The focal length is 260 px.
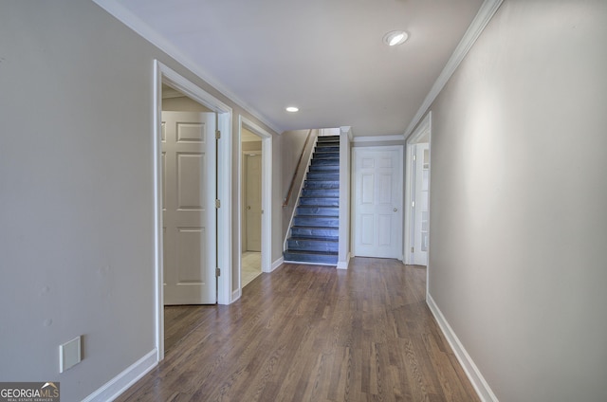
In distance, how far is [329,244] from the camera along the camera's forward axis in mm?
4633

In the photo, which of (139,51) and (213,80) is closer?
(139,51)

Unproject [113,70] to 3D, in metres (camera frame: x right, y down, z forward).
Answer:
(-1.09, -0.75, 1.47)

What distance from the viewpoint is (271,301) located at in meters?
2.89

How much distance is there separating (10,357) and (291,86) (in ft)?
8.36

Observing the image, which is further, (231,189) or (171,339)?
(231,189)

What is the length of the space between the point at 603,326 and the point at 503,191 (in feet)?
2.36

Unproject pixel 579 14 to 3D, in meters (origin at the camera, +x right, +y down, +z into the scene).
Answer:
(0.91, -0.61, 0.85)

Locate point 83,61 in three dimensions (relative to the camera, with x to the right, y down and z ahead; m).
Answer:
(-1.13, -0.72, 1.32)

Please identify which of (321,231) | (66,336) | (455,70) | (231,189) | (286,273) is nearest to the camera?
(66,336)

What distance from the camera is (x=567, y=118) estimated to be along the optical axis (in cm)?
89

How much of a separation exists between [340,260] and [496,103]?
3.18 meters

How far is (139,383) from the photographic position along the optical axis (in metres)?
1.62

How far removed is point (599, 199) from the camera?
2.54ft

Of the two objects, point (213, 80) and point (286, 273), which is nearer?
point (213, 80)

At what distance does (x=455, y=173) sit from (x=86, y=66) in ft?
8.07

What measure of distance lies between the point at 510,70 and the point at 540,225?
76 centimetres

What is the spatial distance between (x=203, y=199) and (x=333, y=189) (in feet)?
11.0

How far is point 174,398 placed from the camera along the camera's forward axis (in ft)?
4.91

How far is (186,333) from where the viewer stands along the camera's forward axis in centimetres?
223

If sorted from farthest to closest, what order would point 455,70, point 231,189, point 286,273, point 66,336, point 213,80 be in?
point 286,273 → point 231,189 → point 213,80 → point 455,70 → point 66,336

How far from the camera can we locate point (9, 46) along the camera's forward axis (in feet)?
3.47

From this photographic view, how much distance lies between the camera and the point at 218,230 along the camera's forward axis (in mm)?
2750
